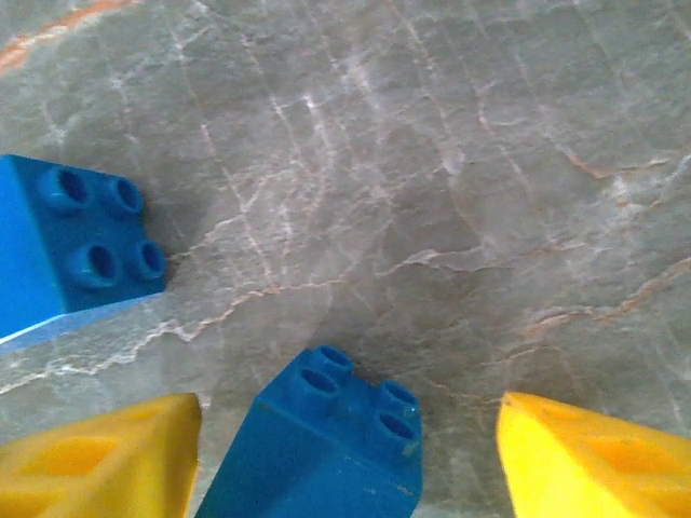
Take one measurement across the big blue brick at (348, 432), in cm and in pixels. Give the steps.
Actual size ≈ 3.5 cm
Opposite edges: (238, 432), (421, 432)
Size in the image = 421 − 238 = 183 px
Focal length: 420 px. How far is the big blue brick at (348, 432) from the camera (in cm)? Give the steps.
Depth = focal length × actual size ÷ size in the image = 420 × 3.5 ÷ 183 = 8.0 cm
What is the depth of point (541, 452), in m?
0.07
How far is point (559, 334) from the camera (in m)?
0.09
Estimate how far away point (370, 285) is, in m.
0.10
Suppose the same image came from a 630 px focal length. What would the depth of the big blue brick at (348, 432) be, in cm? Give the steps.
Depth = focal length × actual size ÷ size in the image = 630 × 3.5 ÷ 183 = 12.0 cm
